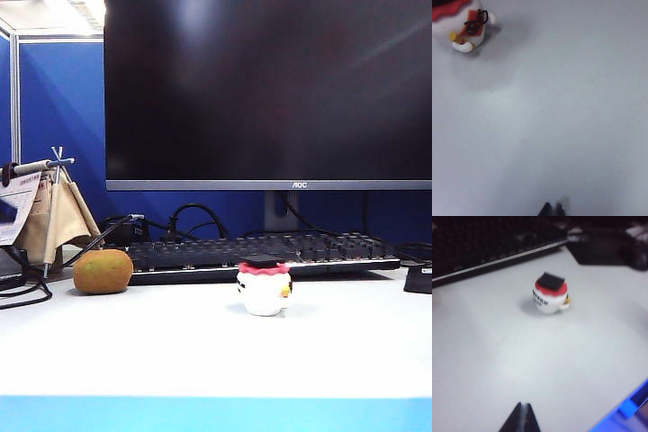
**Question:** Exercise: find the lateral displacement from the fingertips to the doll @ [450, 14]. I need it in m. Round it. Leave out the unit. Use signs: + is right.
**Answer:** -0.09

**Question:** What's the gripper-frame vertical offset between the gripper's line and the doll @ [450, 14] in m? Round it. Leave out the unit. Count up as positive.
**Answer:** +0.04

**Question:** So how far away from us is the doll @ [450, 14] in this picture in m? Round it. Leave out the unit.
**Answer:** 0.19

